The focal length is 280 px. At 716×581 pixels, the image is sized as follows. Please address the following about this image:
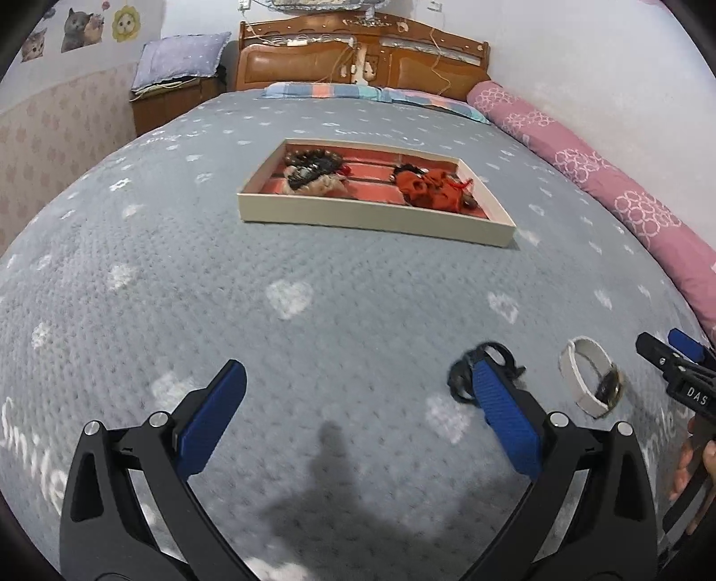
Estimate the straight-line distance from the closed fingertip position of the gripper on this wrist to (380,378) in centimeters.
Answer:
5.9

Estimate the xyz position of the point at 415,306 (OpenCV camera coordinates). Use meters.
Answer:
(0.048, 0.018, 0.232)

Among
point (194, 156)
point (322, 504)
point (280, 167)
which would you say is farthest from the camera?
point (194, 156)

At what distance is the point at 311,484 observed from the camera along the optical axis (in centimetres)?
12.3

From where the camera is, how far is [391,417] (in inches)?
6.28

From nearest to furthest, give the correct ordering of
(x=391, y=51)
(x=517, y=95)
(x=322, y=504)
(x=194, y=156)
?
(x=322, y=504), (x=194, y=156), (x=517, y=95), (x=391, y=51)

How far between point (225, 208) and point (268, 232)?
0.273 feet

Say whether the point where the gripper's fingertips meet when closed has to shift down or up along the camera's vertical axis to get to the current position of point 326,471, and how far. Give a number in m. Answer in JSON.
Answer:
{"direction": "down", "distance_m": 0.071}

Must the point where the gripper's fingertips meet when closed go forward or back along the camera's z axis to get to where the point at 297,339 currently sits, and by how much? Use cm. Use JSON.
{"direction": "forward", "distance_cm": 6.5}

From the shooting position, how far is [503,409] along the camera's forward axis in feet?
0.267

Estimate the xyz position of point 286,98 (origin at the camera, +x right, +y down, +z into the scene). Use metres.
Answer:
(-0.365, -0.950, 1.139)

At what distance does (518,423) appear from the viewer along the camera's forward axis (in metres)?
0.069

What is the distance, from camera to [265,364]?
0.582 feet

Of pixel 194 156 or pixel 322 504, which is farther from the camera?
pixel 194 156

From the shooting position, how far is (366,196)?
1.182 ft

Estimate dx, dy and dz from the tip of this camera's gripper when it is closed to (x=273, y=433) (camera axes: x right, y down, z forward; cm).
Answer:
(-5.0, 5.4, 1.3)

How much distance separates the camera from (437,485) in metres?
0.125

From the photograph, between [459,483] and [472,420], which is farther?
[472,420]

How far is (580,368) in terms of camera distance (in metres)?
0.192

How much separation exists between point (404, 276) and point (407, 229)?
0.231 ft

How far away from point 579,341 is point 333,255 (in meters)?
0.257

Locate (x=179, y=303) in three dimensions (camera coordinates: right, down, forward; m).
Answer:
(-0.152, 0.016, 0.201)

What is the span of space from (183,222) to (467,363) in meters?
0.331

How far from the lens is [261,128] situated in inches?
25.06

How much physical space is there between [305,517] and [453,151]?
2.518 feet

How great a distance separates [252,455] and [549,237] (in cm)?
47.1

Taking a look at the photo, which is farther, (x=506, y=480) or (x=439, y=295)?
(x=439, y=295)
